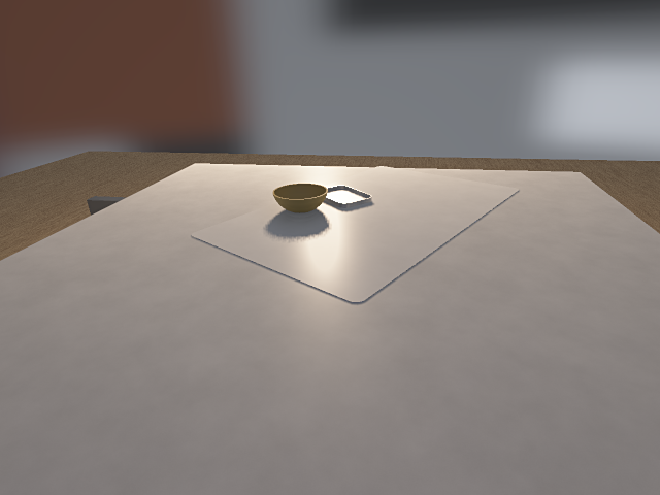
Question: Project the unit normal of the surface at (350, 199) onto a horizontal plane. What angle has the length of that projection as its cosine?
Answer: 87 deg

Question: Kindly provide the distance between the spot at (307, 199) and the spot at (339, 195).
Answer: 5.8 inches

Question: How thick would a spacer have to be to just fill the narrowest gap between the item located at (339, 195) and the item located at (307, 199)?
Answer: 0.8 inches

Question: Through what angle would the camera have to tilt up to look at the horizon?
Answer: 25 deg

